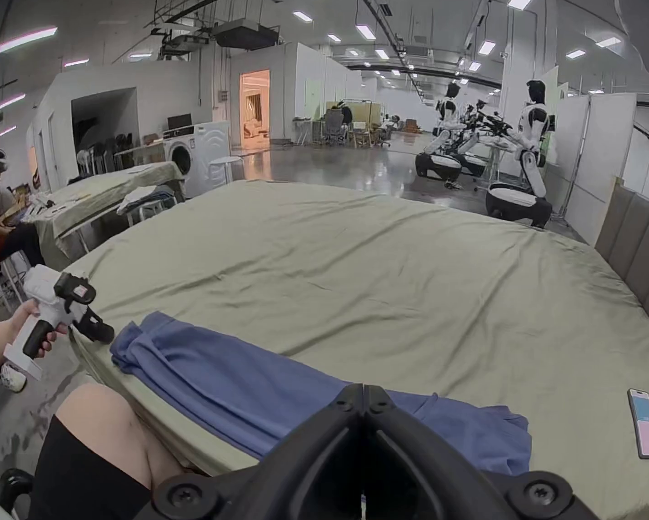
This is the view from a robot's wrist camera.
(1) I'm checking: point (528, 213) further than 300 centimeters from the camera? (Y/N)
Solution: N.
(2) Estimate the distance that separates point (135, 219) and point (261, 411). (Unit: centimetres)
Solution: 153 centimeters.
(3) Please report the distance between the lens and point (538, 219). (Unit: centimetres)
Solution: 195 centimeters.
